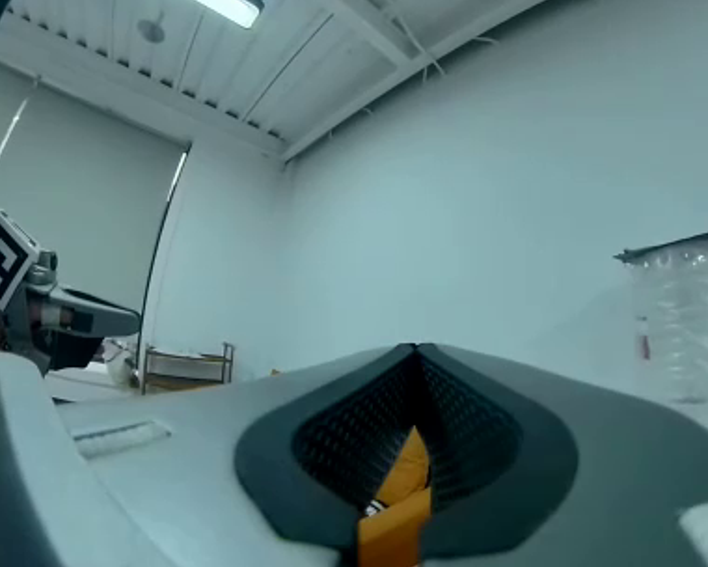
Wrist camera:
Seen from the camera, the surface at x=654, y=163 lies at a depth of 0.51 metres.
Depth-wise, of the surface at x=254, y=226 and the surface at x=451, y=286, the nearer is the surface at x=451, y=286.
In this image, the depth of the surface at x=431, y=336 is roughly 1.24 metres.
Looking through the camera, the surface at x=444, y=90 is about 1.29 metres away.
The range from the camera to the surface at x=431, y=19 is 1.12 metres.
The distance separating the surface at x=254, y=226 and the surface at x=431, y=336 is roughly 2.17 metres.
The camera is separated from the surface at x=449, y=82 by 1.26 metres.
